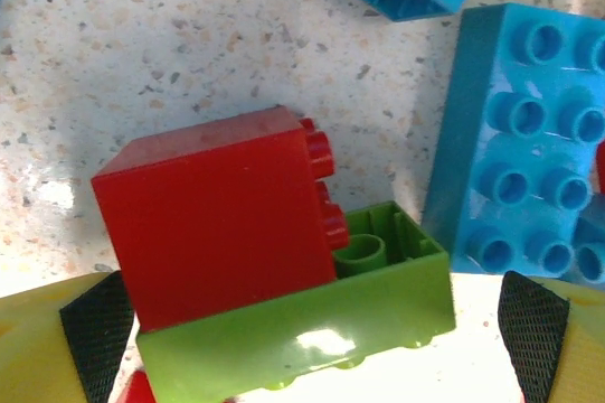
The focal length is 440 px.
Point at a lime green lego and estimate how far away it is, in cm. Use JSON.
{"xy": [299, 328], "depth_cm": 8.6}
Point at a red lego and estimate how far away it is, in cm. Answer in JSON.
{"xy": [219, 217], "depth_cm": 7.9}
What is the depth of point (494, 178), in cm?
9.7
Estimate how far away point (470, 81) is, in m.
0.104
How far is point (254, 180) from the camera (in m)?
0.079
